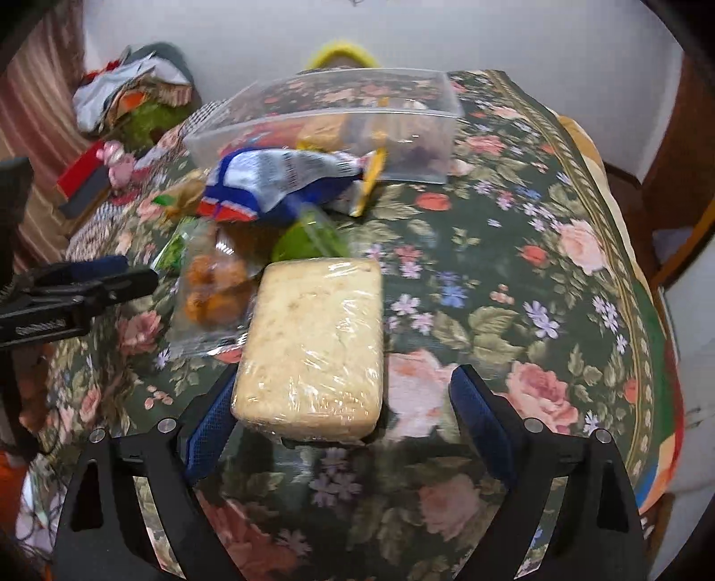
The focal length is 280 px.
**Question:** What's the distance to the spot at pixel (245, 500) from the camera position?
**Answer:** That's 9.1 centimeters.

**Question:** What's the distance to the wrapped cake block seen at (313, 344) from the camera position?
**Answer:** That's 9.8 centimeters.

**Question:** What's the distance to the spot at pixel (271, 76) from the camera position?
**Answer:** That's 110.3 centimeters.

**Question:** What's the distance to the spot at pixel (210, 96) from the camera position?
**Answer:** That's 118.9 centimeters.

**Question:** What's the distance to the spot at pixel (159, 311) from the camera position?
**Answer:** That's 17.8 centimeters.

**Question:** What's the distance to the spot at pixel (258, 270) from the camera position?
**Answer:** That's 14.7 centimeters.

